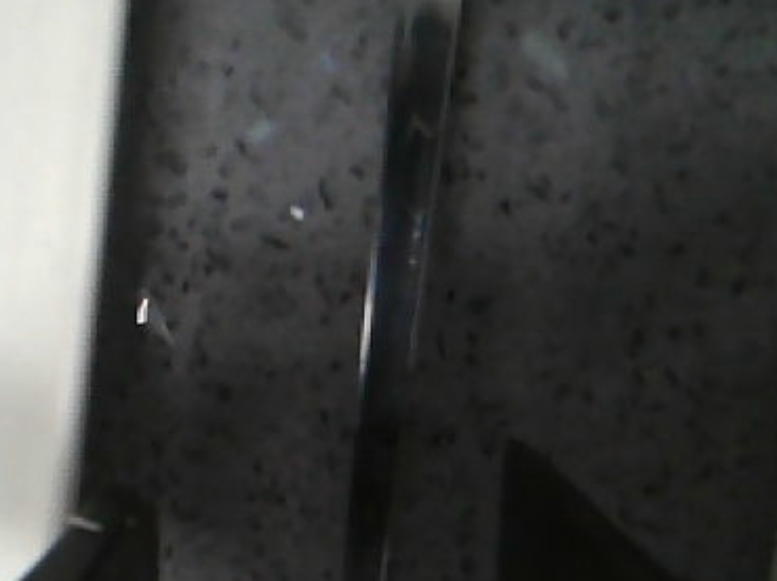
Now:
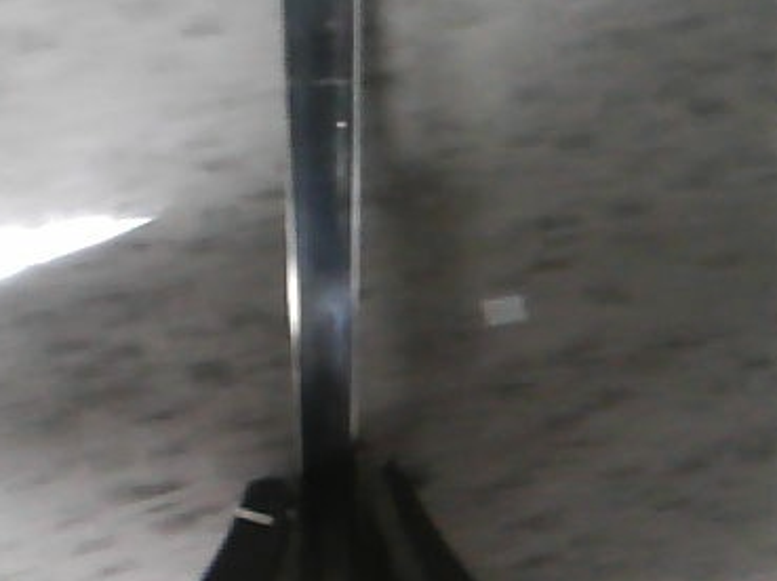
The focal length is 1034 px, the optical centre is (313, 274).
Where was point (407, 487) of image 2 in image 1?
on the gripper
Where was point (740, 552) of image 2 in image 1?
out of view
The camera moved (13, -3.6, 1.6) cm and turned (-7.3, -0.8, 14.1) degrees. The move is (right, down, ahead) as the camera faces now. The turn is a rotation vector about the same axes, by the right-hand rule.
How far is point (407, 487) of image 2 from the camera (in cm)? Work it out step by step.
In image 1: it moves with the camera, so can't triangulate
Depth by eye ≈ 11.0 cm
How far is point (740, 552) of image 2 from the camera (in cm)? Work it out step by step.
In image 1: out of view, so can't triangulate
Depth by eye ≈ 12.9 cm
